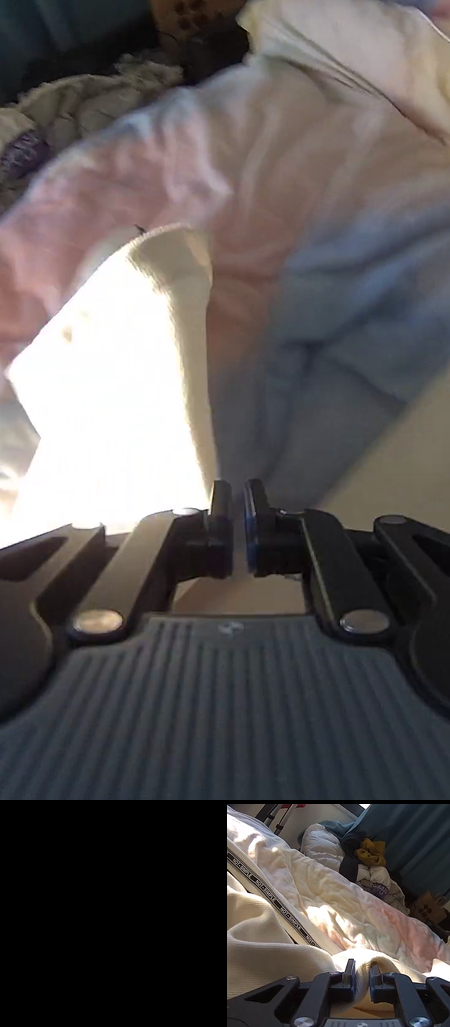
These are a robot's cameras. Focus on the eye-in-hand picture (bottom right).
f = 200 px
depth of the point at (346, 848):
1234 mm
estimated depth of the rumpled pastel duvet at (387, 924):
566 mm
the point at (417, 923) vs the point at (305, 875) nearer:
the point at (305, 875)
farther from lens, the point at (391, 812) or the point at (241, 855):
the point at (391, 812)
